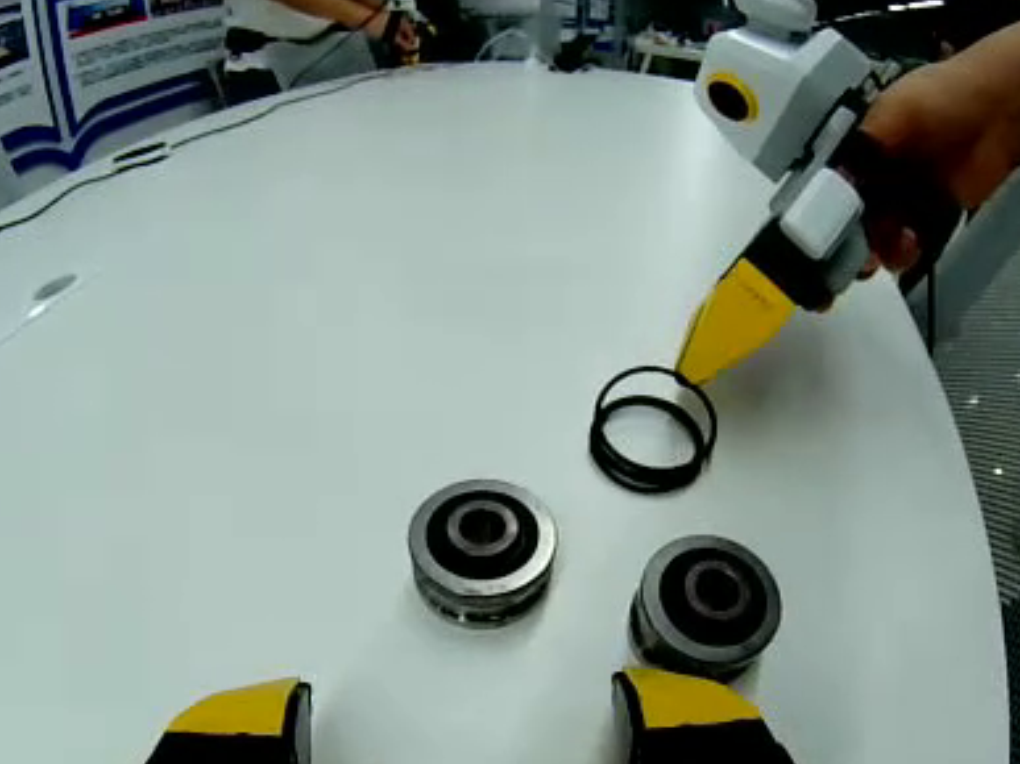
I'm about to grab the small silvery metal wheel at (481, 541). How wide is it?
approximately 0.039 m

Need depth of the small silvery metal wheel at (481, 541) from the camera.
approximately 0.154 m

